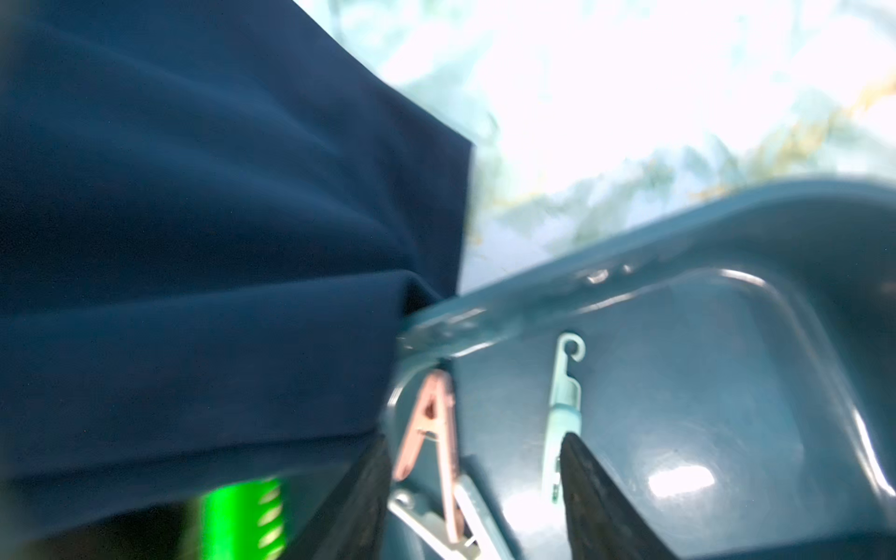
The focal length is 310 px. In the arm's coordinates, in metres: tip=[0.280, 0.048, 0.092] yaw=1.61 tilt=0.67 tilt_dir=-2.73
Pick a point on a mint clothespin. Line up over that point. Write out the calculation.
Mint clothespin: pixel (563, 412)
Going straight down, the gripper lands at: (505, 399)
Gap right in the image ≈ 0.029 m
Gap up in the image ≈ -0.001 m
Image right, in the arm's axes = (cos(yaw), sin(yaw)) = (cos(1.61), sin(1.61)) = (-0.039, 0.999)
Image up, in the arm's axes = (-sin(yaw), cos(yaw)) = (-0.999, -0.039)
Move = gap right · image right + gap up · image up = 0.029 · (-0.039, 0.999) + (-0.001) · (-0.999, -0.039) = (0.000, 0.029) m
Goal = tip + move = (0.280, 0.048) + (0.000, 0.029) = (0.280, 0.077) m
Distance to move = √(0.000² + 0.029²) = 0.029 m
Lined up to begin with (within 0.02 m)? 0.029 ≥ 0.02, so no
